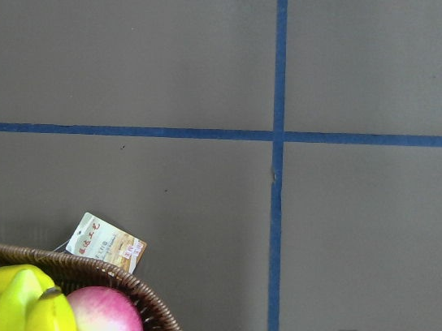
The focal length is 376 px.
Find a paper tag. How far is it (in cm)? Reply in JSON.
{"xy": [105, 242], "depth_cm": 37.6}
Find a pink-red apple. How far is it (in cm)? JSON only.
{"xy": [103, 312], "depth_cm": 30.9}
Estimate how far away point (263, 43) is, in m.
0.385
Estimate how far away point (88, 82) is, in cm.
41.7
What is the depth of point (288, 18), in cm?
38.4
